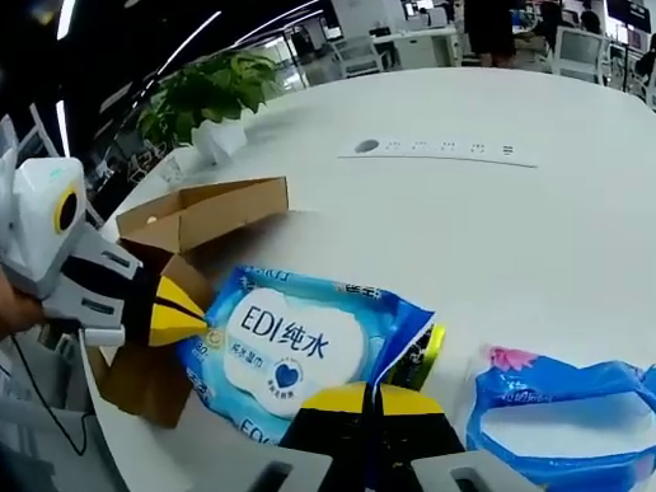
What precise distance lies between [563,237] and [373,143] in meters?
0.316

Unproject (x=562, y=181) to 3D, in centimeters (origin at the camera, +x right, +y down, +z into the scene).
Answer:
(25.9, -7.9, 21.1)

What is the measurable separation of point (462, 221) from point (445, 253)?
0.042m

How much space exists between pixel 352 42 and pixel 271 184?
126.89 inches

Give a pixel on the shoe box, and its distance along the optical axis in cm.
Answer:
(195, 215), 22.2 cm

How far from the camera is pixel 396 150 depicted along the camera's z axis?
365 millimetres

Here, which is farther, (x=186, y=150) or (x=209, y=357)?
(x=186, y=150)

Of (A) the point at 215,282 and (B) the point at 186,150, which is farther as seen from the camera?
(B) the point at 186,150

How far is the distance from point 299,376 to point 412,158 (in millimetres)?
307

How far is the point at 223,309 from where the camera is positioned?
0.639 feet

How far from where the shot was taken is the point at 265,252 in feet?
1.027

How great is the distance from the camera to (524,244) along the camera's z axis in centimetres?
18.6

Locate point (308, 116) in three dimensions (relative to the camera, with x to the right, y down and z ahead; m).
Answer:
(-0.063, -0.347, 0.664)

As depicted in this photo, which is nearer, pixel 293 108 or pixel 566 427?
pixel 566 427

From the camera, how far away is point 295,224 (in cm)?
32.7

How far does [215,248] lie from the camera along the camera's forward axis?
36.9 cm

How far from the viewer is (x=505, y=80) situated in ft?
1.577

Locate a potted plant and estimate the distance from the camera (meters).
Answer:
(209, 88), 0.529 meters

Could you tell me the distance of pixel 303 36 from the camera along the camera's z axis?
14.770 feet

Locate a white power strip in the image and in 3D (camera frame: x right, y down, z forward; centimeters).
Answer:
(444, 149), at (15.5, -13.5, 32.7)
